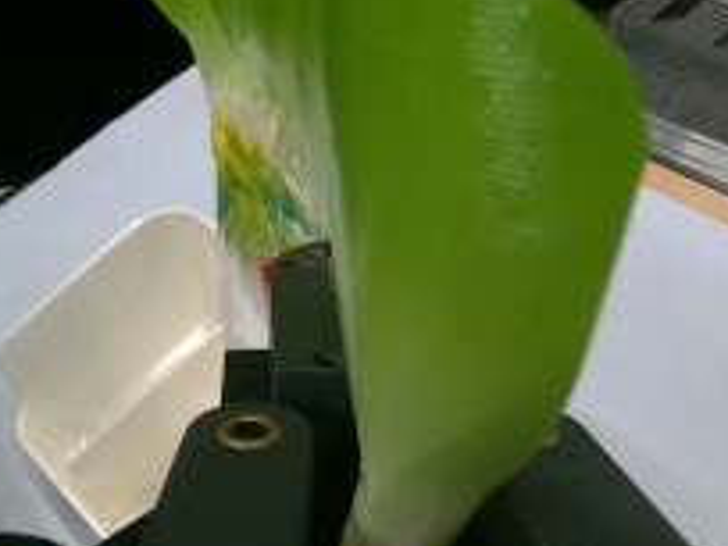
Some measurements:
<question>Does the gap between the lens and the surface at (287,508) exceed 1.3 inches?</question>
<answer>Yes.</answer>
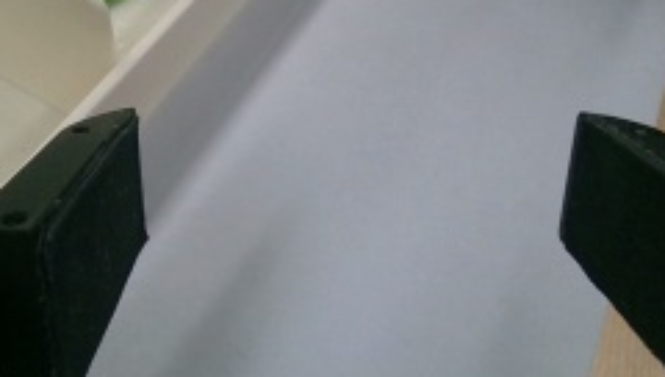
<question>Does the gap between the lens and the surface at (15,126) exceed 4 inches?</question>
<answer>Yes.</answer>
